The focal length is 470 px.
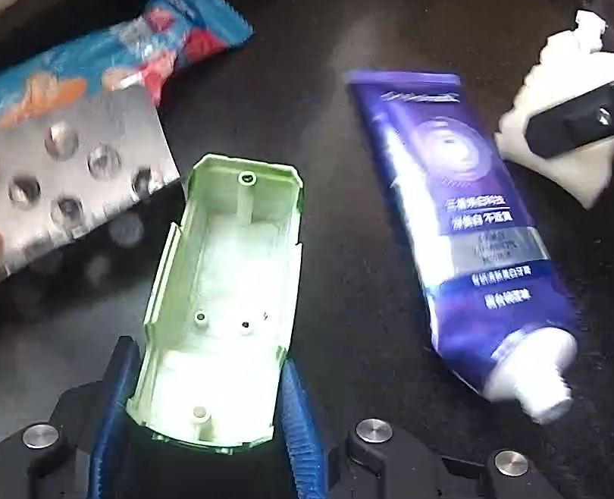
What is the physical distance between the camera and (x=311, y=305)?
146mm

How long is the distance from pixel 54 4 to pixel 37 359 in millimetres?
140

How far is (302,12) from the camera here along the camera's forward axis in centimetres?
22.5

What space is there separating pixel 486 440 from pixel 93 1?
0.739 ft

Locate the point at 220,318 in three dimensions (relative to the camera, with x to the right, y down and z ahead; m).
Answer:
(-0.022, 0.018, 0.118)

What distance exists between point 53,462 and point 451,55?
24.5cm

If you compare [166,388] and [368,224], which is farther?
[368,224]

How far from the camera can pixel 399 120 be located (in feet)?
0.59

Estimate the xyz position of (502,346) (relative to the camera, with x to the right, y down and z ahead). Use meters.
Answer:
(0.058, 0.028, 0.125)

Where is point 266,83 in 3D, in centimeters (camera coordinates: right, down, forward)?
(-1.6, -7.1, 19.2)

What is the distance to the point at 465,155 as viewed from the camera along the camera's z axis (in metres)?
0.17

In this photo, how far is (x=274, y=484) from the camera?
11.7cm

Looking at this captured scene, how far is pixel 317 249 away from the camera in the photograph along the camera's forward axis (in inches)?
6.13

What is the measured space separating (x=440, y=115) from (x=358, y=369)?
10.9cm

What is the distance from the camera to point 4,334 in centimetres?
12.2

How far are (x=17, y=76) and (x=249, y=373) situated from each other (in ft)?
0.44

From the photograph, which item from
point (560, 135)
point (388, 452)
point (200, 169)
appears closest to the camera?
point (388, 452)

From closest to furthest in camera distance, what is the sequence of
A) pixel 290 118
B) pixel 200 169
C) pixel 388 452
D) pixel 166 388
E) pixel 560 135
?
pixel 388 452 < pixel 166 388 < pixel 200 169 < pixel 560 135 < pixel 290 118

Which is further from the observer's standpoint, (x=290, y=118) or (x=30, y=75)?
(x=290, y=118)

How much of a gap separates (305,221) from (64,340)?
88 mm

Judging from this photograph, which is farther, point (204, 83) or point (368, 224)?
point (204, 83)

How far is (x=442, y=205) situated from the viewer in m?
0.16

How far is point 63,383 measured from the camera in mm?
119
